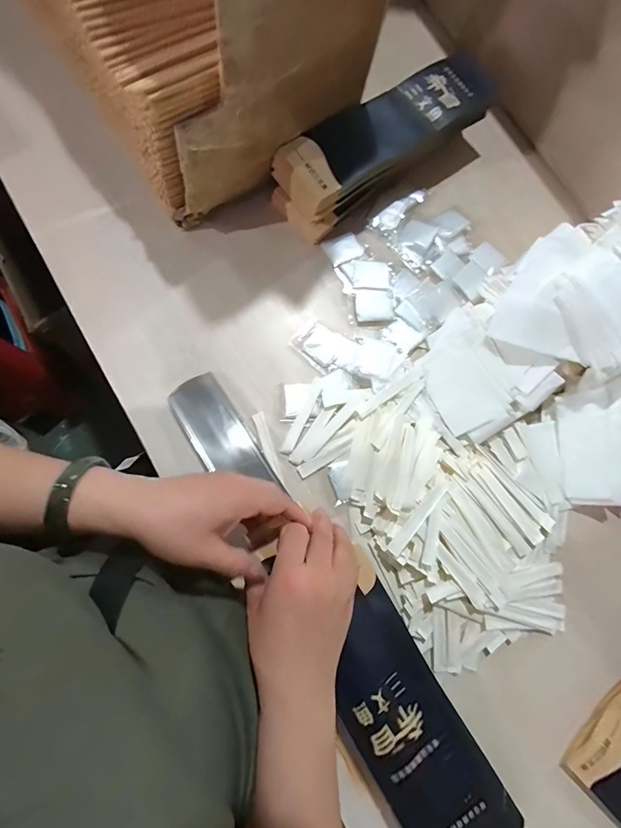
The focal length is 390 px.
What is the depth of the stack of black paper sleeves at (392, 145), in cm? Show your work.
Edge pixels: (281, 208), (474, 63)
Physical size ~ 28.9 cm
Apparent size = sqrt((474 - 281)**2 + (208 - 63)**2) = 241 px
Depth = focal length * physical size / apparent size = 390 * 28.9 / 241 = 46.8 cm
